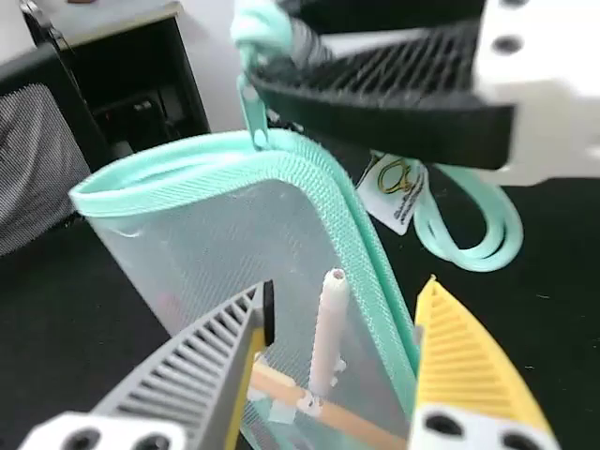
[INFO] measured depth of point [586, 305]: 0.33 m.
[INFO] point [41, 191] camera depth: 0.68 m.
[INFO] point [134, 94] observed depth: 1.69 m.
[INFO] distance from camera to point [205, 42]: 1.74 m.
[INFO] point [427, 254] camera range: 0.39 m.
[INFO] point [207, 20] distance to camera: 1.68 m.
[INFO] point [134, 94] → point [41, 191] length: 1.13 m.
